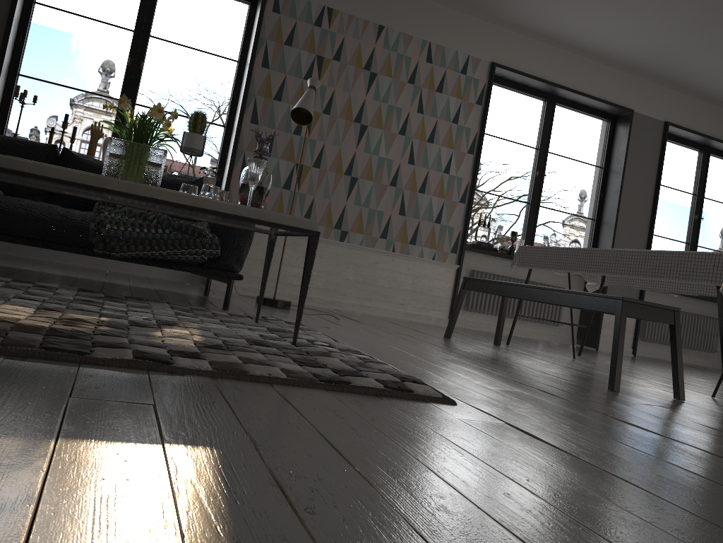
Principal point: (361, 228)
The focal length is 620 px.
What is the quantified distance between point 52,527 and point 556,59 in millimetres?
6572

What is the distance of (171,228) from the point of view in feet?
11.2

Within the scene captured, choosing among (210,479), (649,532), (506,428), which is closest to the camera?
(210,479)

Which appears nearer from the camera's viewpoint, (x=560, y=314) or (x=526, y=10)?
(x=526, y=10)

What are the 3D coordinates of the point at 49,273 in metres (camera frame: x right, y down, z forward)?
(-1.92, 0.28, 3.85)

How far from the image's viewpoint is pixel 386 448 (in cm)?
124

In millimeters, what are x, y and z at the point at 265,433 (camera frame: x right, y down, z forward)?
(-183, 389, 1187)

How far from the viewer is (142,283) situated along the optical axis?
174 inches

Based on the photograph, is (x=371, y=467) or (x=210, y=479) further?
(x=371, y=467)

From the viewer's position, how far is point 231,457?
1.02 metres

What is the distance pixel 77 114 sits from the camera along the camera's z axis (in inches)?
1301

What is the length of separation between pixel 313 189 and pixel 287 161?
34 cm

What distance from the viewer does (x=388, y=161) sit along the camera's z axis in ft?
18.9

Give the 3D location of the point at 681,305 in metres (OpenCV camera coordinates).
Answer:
(3.81, 0.92, 7.44)

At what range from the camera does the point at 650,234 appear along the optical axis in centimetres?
687

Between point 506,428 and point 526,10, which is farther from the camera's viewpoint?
point 526,10

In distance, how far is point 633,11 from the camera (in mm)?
5422

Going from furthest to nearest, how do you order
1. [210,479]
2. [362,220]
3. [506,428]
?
1. [362,220]
2. [506,428]
3. [210,479]

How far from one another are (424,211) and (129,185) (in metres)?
3.97

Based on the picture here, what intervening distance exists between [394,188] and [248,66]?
1683 mm

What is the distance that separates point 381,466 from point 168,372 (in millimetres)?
709

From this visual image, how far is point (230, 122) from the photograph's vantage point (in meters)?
5.43

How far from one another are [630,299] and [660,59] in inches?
163
